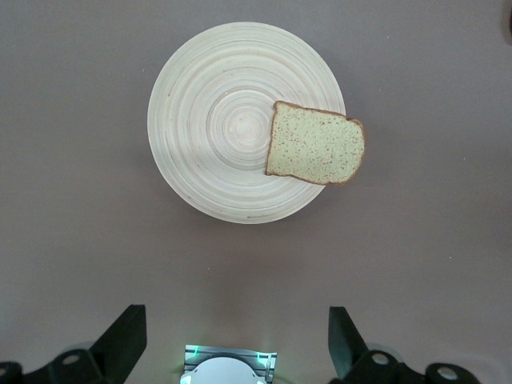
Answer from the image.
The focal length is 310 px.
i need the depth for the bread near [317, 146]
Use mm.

465 mm

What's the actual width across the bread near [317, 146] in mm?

139 mm

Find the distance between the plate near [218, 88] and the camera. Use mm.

474 mm

